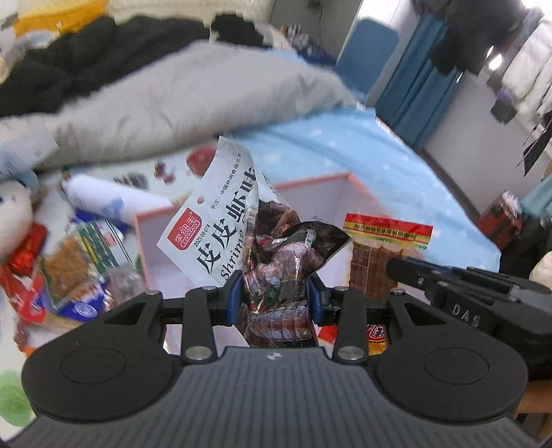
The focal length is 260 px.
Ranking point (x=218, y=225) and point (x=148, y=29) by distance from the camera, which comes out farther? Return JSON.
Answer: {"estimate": "point (x=148, y=29)"}
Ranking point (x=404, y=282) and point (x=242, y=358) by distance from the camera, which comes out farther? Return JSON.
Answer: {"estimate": "point (x=404, y=282)"}
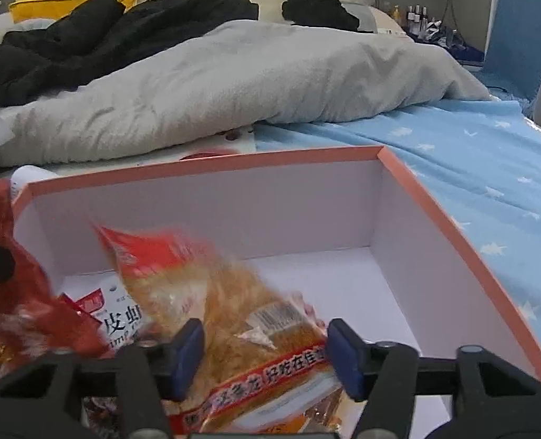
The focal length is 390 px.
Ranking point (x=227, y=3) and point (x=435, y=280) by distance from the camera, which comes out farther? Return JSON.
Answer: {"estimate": "point (x=227, y=3)"}
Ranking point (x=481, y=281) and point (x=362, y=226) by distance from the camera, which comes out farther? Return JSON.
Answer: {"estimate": "point (x=362, y=226)"}
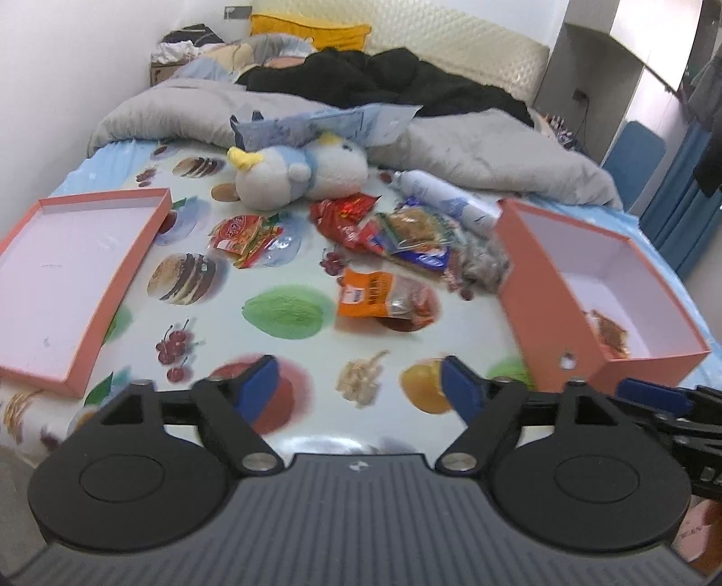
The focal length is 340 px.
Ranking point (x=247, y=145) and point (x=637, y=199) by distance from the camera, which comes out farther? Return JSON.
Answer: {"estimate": "point (x=637, y=199)"}
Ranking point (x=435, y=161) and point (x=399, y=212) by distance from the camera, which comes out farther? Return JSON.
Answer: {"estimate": "point (x=435, y=161)"}
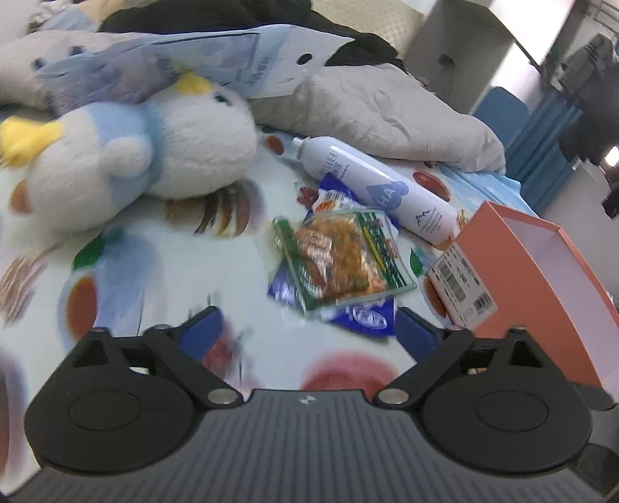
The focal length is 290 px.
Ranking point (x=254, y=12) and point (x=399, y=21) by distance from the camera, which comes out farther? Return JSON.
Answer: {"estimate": "point (x=399, y=21)"}
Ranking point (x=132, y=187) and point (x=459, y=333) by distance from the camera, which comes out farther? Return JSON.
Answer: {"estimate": "point (x=132, y=187)"}
